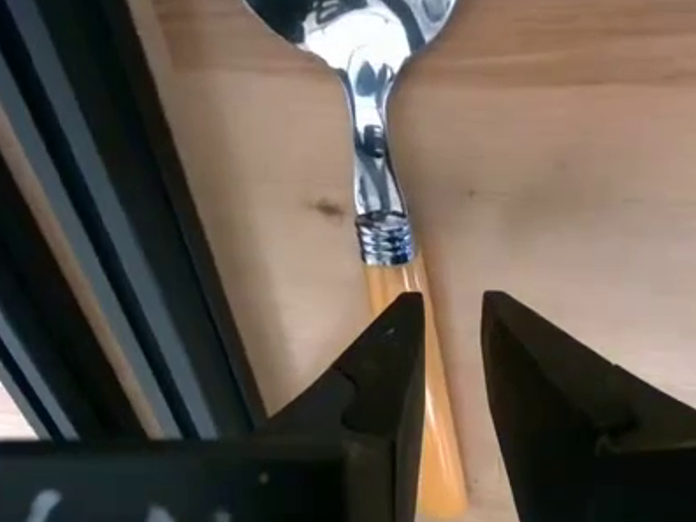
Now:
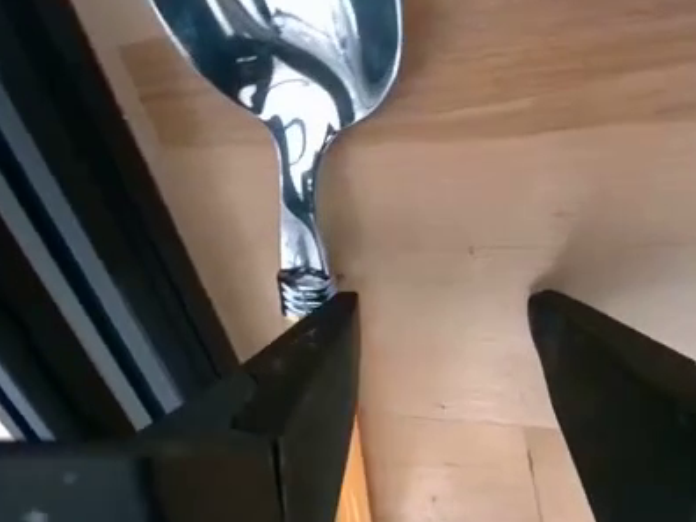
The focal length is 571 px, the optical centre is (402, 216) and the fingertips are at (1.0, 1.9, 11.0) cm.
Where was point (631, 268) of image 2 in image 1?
[619, 221]
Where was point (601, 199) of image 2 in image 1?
[601, 154]
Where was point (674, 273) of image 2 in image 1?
[656, 229]
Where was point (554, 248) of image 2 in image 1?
[551, 198]
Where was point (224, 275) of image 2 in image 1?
[217, 202]
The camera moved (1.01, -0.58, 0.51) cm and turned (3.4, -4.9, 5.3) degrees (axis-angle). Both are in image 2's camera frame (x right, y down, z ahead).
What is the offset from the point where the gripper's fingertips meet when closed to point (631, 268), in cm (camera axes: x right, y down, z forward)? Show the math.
Same point in image 1: (619, 221)
Lens distortion: small
Without the rotation = (619, 221) rotated by (-3.4, 4.9, -5.3) degrees = (678, 233)
Disparity in x = 678 - 631 = 47 px
Pixels from centre = 678 - 402 = 276 px
Depth = (focal length · move right - pixels from centre · move ahead) / disparity = (571 · 1.01 - 276 · 0.51) / 47 = (576.71 - 140.76) / 47 = 435.95 / 47 = 9.3 cm
Right of the camera = (x - centre x) · depth / focal length = (631 - 402) · 9.3 / 571 = 3.7 cm
Down from the camera = (y - centre y) · depth / focal length = (268 - 216) · 9.3 / 571 = 0.8 cm
Offset = (right, down, depth) - fingertips = (3.7, 0.8, 9.3) - (1.0, 1.9, 11.0) = (2.7, -1.1, -1.7) cm
Between the fingers? maybe
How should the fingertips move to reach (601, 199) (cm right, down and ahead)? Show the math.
Same point in image 1: (601, 154)
Lens distortion: small
Without the rotation = (601, 154) rotated by (-3.4, 4.9, -5.3) degrees = (651, 166)
Disparity in x = 651 - 601 = 50 px
Pixels from centre = 651 - 402 = 249 px
Depth = (focal length · move right - pixels from centre · move ahead) / disparity = (571 · 1.01 - 249 · 0.51) / 50 = (576.71 - 126.99) / 50 = 449.72 / 50 = 9.0 cm
Right of the camera = (x - centre x) · depth / focal length = (601 - 402) · 9.0 / 571 = 3.1 cm
Down from the camera = (y - centre y) · depth / focal length = (199 - 216) · 9.0 / 571 = -0.3 cm
Offset = (right, down, depth) - fingertips = (3.1, -0.3, 9.0) - (1.0, 1.9, 11.0) = (2.1, -2.2, -2.0) cm
Between the fingers? no
